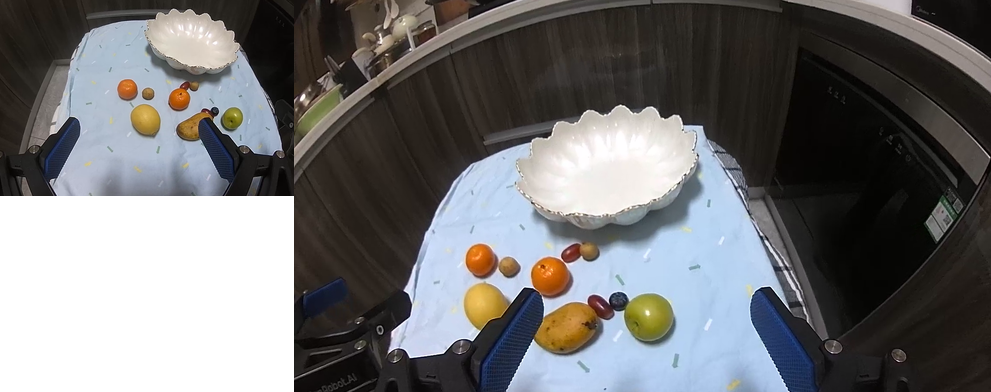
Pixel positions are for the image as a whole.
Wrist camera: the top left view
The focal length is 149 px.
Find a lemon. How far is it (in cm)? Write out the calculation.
Position in the image: (145, 119)
Edges: (134, 107), (158, 131)
Size in the image = sqrt((158 - 134)^2 + (131 - 107)^2) = 34 px
True size: about 6.3 cm
Depth = focal length * true size / size in the image = 149 * 6.3 / 34 = 27.6 cm
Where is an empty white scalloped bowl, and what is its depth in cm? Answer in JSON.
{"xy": [191, 38], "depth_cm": 47.3}
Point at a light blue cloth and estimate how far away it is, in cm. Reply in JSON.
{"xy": [140, 165], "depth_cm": 24.2}
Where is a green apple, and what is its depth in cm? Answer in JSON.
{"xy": [232, 118], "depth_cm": 25.2}
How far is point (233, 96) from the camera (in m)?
0.322
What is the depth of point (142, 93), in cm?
33.5
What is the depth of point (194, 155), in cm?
24.6
